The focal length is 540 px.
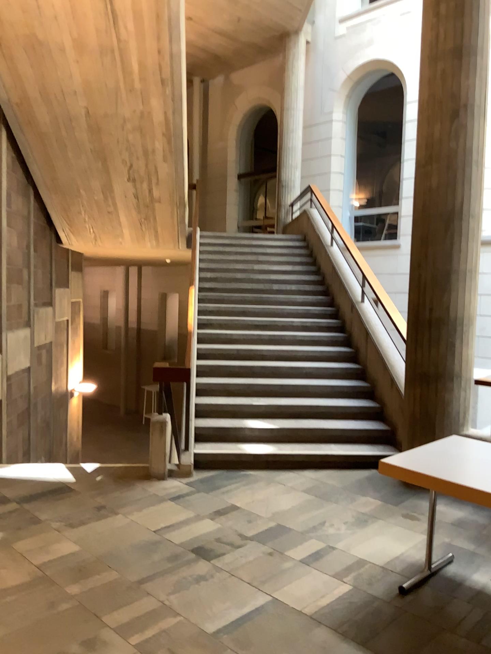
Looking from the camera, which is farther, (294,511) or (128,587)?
(294,511)

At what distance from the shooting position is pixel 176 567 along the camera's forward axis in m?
3.08

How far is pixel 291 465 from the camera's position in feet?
16.1

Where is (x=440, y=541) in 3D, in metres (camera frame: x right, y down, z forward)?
(1.25, 1.42, 3.47)

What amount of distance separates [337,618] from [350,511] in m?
1.32

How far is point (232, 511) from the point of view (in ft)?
12.8

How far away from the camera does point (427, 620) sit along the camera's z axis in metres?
2.66

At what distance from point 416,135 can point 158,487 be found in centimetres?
359

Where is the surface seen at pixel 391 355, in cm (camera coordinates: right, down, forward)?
(126, 30, 467)

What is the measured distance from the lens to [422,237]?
4.47m

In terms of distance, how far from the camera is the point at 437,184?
14.3 feet

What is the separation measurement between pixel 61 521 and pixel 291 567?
1.59 metres

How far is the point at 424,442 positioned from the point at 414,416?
234mm

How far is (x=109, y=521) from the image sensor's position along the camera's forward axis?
366cm

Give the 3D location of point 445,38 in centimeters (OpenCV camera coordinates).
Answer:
(158, -223, 428)

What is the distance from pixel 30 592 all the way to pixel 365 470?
2980mm

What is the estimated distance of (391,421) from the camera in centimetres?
484

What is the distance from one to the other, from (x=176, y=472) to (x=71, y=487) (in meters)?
0.88

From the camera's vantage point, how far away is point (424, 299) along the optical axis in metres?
4.46
